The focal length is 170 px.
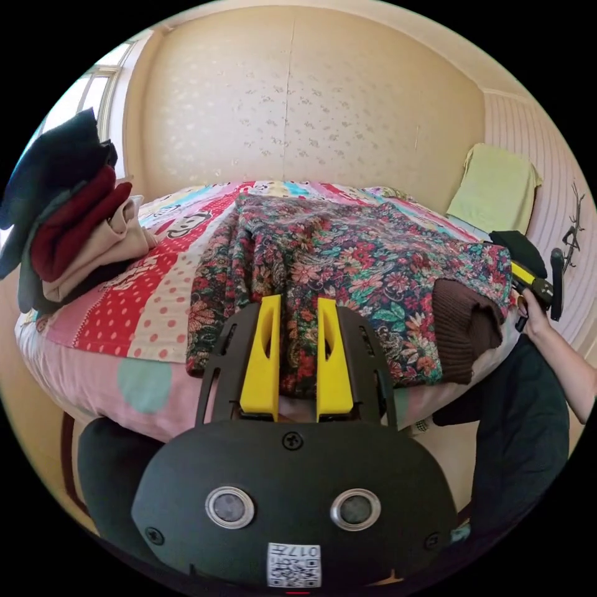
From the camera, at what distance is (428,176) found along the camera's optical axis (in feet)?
3.700

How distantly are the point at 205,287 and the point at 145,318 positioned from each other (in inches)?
2.88

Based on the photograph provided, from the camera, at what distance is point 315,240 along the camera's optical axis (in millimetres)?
265

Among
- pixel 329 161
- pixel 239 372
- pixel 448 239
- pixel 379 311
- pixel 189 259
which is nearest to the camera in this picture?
pixel 239 372

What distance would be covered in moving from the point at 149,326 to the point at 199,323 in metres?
0.058

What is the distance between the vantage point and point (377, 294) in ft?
0.541

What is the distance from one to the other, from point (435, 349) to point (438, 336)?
16mm

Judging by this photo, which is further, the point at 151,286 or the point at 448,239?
the point at 448,239

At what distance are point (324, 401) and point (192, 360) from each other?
4.20 inches

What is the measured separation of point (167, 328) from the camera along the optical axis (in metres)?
0.135

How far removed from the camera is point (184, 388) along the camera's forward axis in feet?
0.365

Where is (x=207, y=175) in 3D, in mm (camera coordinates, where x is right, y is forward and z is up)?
(-733, 1044, 1031)

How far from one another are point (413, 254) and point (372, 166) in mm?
1496

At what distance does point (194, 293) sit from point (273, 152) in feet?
4.696

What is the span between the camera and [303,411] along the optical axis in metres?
0.117

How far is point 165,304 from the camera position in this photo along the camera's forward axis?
15.3 centimetres

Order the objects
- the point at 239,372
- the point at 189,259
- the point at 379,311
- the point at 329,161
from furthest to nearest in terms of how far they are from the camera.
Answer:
the point at 329,161, the point at 189,259, the point at 379,311, the point at 239,372

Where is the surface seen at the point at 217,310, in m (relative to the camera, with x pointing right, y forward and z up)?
(-0.077, 0.154, -0.004)

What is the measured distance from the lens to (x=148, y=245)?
26.0cm

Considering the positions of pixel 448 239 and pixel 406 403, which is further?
pixel 448 239

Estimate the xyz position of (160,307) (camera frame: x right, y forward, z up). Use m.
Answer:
(-0.146, 0.149, -0.001)

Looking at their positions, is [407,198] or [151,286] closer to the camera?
[151,286]

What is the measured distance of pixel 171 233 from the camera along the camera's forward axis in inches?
13.01
